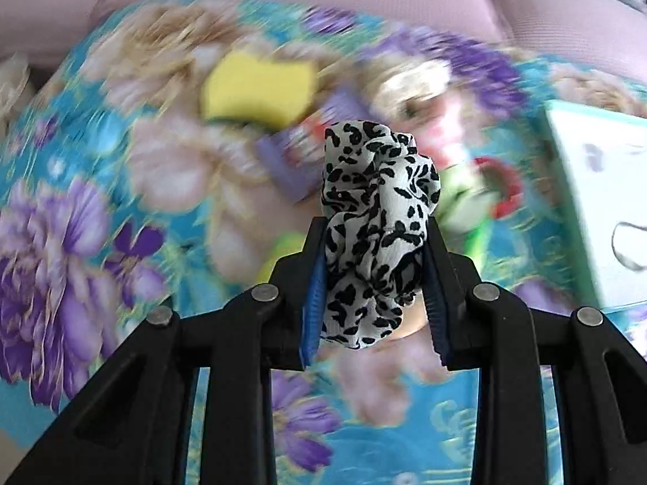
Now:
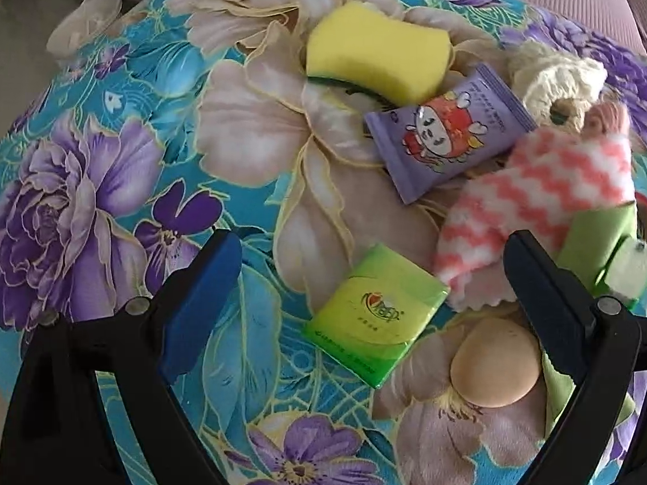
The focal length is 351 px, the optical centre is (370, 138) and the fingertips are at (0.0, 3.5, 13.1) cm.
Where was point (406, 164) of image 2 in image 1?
[291, 173]
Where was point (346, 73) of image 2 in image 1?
[236, 111]
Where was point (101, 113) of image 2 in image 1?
[49, 178]
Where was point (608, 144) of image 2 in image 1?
[432, 128]
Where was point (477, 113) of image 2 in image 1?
[340, 122]
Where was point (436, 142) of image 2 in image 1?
[310, 151]
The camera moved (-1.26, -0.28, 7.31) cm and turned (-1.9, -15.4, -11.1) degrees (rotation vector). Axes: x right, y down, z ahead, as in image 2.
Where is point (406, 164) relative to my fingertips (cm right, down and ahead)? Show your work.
Same point in image 1: (291, 173)
Lens distortion: too large to triangulate
Depth ≈ 21.0 cm
Right of the camera = (x - centre x) × depth / focal length = (406 - 370) × 21.0 / 351 = 2.2 cm
Down from the camera = (y - centre y) × depth / focal length = (164 - 138) × 21.0 / 351 = 1.6 cm
From the fingertips = (right, down, depth) - fingertips = (2.2, 1.6, 21.0) - (0.0, 3.5, 13.1) = (2.2, -1.9, 7.9) cm
If I closed now, would that point be between the fingertips? no
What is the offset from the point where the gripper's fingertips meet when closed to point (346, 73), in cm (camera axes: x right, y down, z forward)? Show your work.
Same point in image 1: (236, 111)
Lens distortion: too large to triangulate
Depth ≈ 23.9 cm
Right of the camera = (x - centre x) × depth / focal length = (346 - 370) × 23.9 / 351 = -1.6 cm
Down from the camera = (y - centre y) × depth / focal length = (73 - 138) × 23.9 / 351 = -4.4 cm
From the fingertips = (right, down, depth) - fingertips = (-1.6, -4.4, 23.9) - (0.0, 3.5, 13.1) = (-1.6, -7.9, 10.8) cm
If I closed now, would that point be between the fingertips? no
